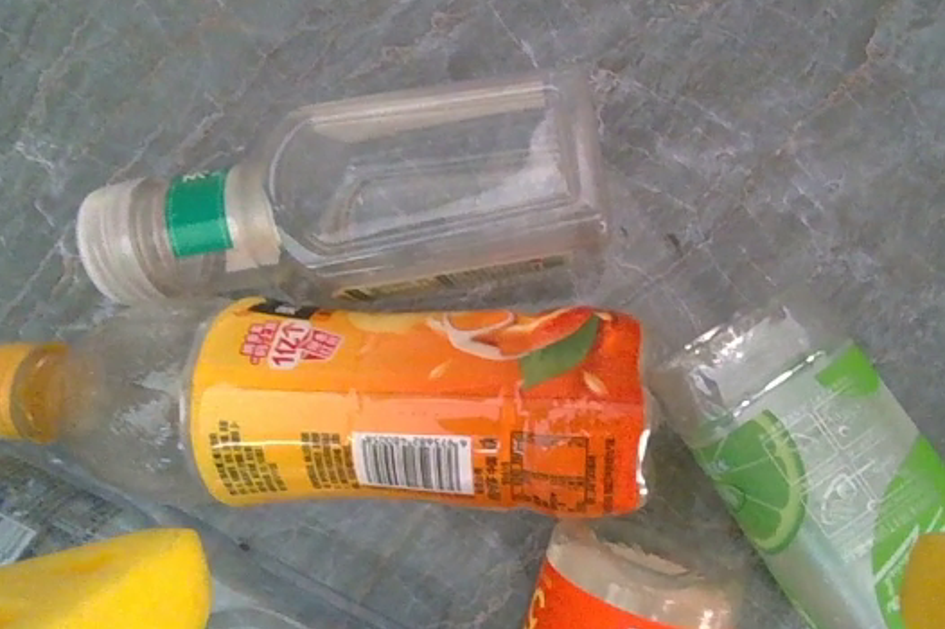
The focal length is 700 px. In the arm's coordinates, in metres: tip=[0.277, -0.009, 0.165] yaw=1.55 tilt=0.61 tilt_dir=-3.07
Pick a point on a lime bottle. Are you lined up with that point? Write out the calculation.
Lime bottle: at (827, 475)
Spot straight below the gripper: (578, 485)
Gap right in the image ~ 0.066 m
Gap up in the image ~ 0.002 m
Image right, in the arm's axes = (cos(yaw), sin(yaw)) = (cos(1.55), sin(1.55)) = (0.021, 1.000)
Image up, in the arm's axes = (-sin(yaw), cos(yaw)) = (-1.000, 0.021)
Move = gap right * image right + gap up * image up = 0.066 * (0.021, 1.000) + 0.002 * (-1.000, 0.021) = (-0.001, 0.066) m
Goal = tip + move = (0.277, -0.009) + (-0.001, 0.066) = (0.276, 0.057) m
Length of the move = sqrt((-0.001)**2 + 0.066**2) = 0.066 m
Lined up (within 0.02 m)? 0.066 >= 0.02, so no
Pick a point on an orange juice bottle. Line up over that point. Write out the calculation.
Orange juice bottle: at (245, 403)
Spot straight below the gripper: (578, 485)
Gap right in the image ~ -0.090 m
Gap up in the image ~ 0.021 m
Image right, in the arm's axes = (cos(yaw), sin(yaw)) = (cos(1.55), sin(1.55)) = (0.021, 1.000)
Image up, in the arm's axes = (-sin(yaw), cos(yaw)) = (-1.000, 0.021)
Move = gap right * image right + gap up * image up = -0.090 * (0.021, 1.000) + 0.021 * (-1.000, 0.021) = (-0.023, -0.090) m
Goal = tip + move = (0.277, -0.009) + (-0.023, -0.090) = (0.254, -0.099) m
Length of the move = sqrt((-0.023)**2 + (-0.090)**2) = 0.093 m
Lined up before the move (within 0.02 m)? 0.093 >= 0.02, so no
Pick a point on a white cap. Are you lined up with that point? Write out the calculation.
White cap: at (105, 238)
Spot straight below the gripper: (578, 485)
Gap right in the image ~ -0.144 m
Gap up in the image ~ 0.071 m
Image right, in the arm's axes = (cos(yaw), sin(yaw)) = (cos(1.55), sin(1.55)) = (0.021, 1.000)
Image up, in the arm's axes = (-sin(yaw), cos(yaw)) = (-1.000, 0.021)
Move = gap right * image right + gap up * image up = -0.144 * (0.021, 1.000) + 0.071 * (-1.000, 0.021) = (-0.074, -0.143) m
Goal = tip + move = (0.277, -0.009) + (-0.074, -0.143) = (0.203, -0.152) m
Length of the move = sqrt((-0.074)**2 + (-0.143)**2) = 0.161 m
Lined up (within 0.02 m)? 0.161 >= 0.02, so no
